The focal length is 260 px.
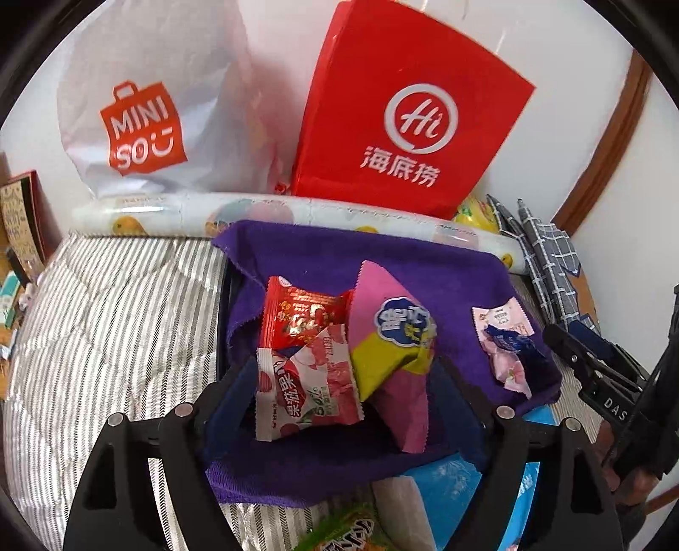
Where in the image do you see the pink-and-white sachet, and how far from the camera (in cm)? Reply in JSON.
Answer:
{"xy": [306, 382], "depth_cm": 14.2}

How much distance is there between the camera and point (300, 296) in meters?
0.185

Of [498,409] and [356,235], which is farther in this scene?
[356,235]

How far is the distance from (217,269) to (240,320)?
8.2cm

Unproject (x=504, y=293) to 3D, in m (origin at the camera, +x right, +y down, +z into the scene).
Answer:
(0.207, 0.006, 0.295)

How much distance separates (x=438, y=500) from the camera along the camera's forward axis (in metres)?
0.097

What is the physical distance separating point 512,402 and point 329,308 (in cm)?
20.1

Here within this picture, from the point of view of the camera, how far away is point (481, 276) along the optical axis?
0.318 meters

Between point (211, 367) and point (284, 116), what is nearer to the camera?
point (211, 367)

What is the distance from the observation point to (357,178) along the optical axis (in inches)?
11.10

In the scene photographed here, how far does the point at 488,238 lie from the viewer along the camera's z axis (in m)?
0.333

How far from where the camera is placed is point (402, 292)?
0.176 meters

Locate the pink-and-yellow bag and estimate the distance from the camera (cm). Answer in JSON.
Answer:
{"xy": [391, 339], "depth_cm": 14.7}

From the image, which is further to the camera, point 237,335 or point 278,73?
point 278,73

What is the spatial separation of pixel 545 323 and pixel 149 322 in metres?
0.524

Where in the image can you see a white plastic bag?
[144, 122]

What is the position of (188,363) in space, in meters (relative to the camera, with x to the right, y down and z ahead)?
(-0.114, 0.054, 0.161)

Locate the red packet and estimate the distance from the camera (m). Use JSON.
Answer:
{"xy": [304, 313], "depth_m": 0.182}

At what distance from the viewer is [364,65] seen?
0.179 m

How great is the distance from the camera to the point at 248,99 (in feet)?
0.612

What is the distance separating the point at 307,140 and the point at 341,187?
71 mm
